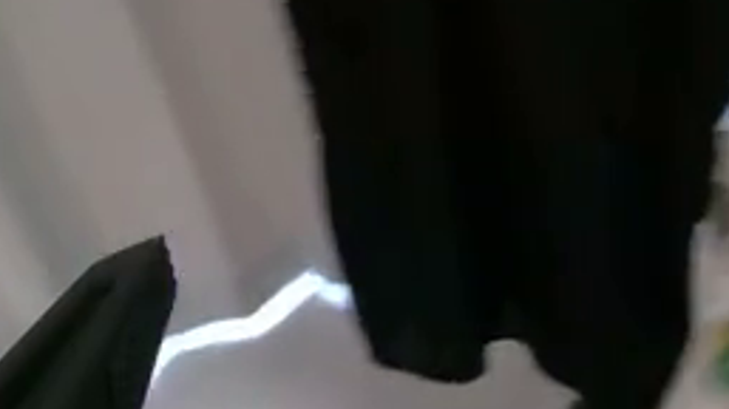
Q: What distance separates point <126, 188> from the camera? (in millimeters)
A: 1264
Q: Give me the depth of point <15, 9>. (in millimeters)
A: 1110
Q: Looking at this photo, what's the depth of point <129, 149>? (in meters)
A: 1.24
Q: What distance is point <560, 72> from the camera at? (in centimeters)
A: 62
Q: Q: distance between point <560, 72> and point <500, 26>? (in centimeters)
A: 5
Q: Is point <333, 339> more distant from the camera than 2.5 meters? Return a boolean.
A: false
